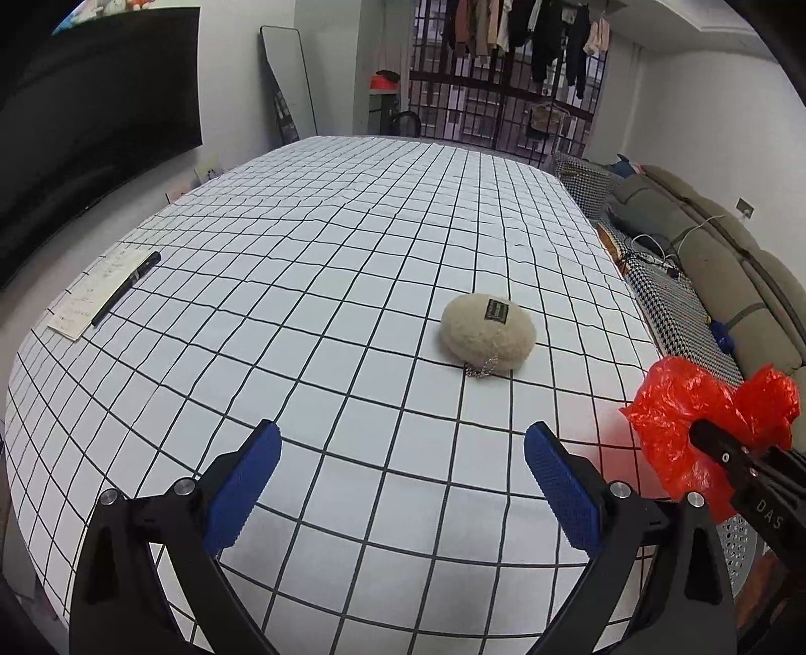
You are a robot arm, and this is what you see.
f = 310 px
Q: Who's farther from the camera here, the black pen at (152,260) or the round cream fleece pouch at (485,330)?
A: the black pen
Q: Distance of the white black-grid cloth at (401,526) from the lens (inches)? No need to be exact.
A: 6 in
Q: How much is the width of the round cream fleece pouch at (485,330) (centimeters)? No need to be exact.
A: 7 cm
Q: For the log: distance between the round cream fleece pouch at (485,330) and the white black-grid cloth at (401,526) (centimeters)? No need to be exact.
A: 14 cm
